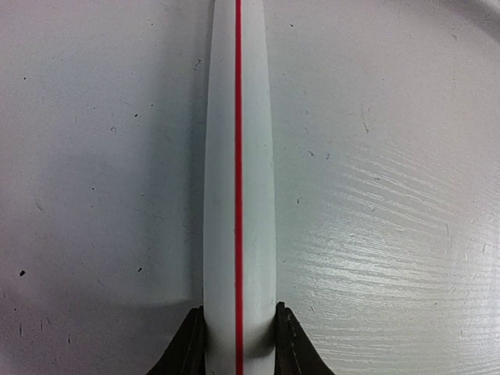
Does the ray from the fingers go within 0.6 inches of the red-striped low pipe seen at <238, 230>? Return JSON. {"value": false}
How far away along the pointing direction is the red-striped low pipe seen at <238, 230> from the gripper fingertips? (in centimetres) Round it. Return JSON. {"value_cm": 2}
